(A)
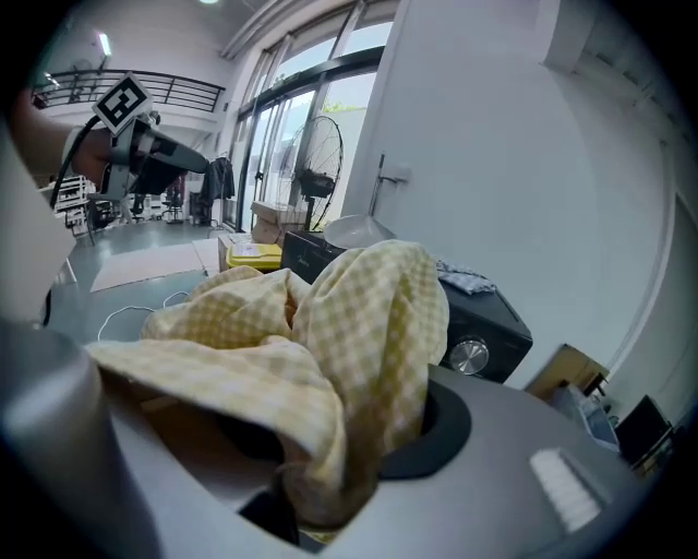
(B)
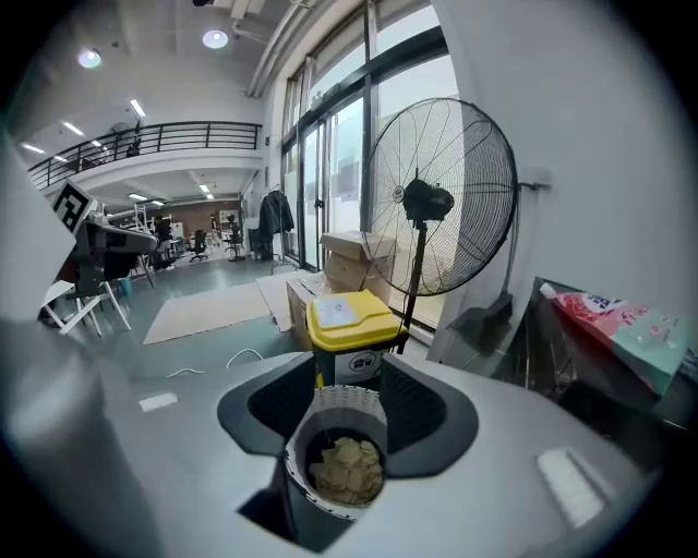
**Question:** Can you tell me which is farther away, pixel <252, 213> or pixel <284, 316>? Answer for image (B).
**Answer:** Pixel <252, 213>.

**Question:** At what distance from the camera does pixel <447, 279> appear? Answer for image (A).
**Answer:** 317 mm.

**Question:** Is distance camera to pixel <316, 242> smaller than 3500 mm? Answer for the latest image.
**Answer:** Yes.

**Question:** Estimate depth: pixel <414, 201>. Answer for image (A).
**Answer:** 873 mm.

